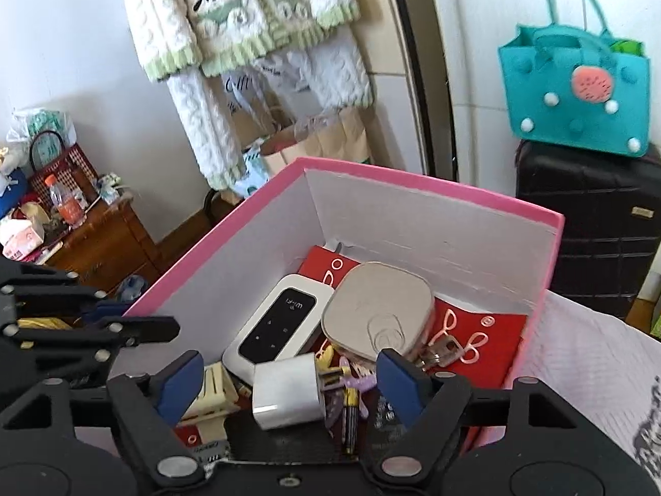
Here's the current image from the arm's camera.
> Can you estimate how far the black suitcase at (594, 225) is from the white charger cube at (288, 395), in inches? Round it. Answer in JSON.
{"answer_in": 28}
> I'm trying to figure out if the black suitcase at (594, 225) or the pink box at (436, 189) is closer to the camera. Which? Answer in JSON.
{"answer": "pink box"}
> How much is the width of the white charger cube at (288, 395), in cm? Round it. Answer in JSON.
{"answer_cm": 4}
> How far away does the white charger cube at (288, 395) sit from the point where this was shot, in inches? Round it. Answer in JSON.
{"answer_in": 8}
